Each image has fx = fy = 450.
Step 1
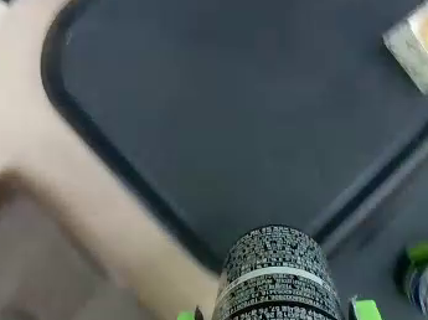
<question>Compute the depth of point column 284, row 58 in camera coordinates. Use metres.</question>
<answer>0.324</answer>
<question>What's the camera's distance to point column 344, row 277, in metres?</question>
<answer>0.333</answer>
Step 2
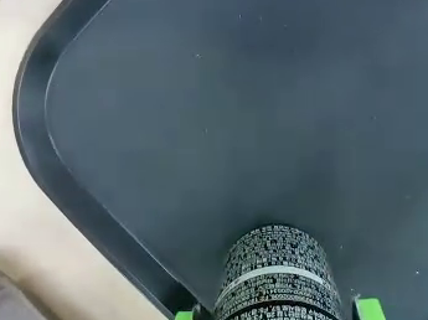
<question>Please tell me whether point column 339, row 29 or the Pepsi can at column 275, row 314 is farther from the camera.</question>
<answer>point column 339, row 29</answer>
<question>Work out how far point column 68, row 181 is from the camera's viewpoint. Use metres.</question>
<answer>0.229</answer>
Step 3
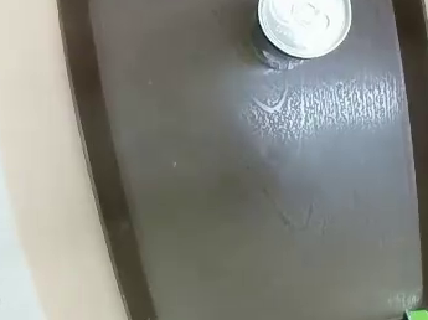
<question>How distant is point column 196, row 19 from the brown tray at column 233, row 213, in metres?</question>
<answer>0.163</answer>
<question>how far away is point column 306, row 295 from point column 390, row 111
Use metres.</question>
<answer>0.179</answer>
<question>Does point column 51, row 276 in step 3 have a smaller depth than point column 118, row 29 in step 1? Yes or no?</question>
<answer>no</answer>
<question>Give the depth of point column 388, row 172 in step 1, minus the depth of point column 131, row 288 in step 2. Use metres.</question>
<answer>0.094</answer>
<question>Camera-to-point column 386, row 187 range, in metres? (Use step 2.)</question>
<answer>0.205</answer>
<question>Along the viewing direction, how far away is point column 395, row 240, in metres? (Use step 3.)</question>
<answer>0.374</answer>
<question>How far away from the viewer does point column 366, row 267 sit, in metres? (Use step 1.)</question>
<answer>0.333</answer>
